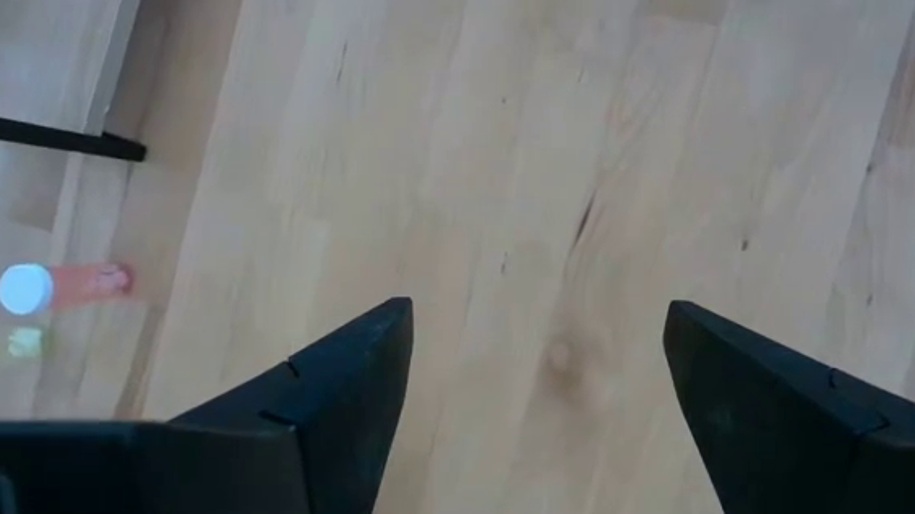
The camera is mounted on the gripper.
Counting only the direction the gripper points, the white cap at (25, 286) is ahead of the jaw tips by 15.6 cm.
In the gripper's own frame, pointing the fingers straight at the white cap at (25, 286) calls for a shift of 26.3 cm left and 6.5 cm down.
